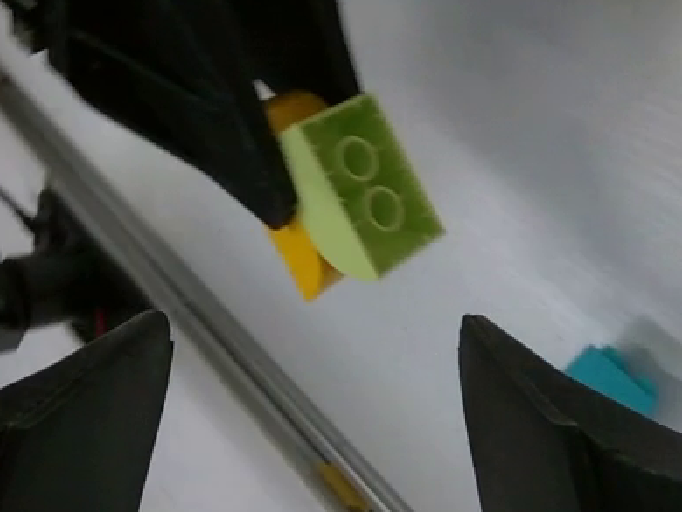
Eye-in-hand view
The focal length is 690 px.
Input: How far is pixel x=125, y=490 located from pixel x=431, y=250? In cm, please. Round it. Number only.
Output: 23
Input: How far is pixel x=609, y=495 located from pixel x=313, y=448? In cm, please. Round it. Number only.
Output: 37
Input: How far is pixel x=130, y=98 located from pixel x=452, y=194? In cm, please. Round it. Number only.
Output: 16
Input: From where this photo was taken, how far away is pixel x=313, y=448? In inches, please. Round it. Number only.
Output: 17
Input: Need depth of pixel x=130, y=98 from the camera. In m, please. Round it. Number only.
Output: 0.20
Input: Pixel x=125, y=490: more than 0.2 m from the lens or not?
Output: no
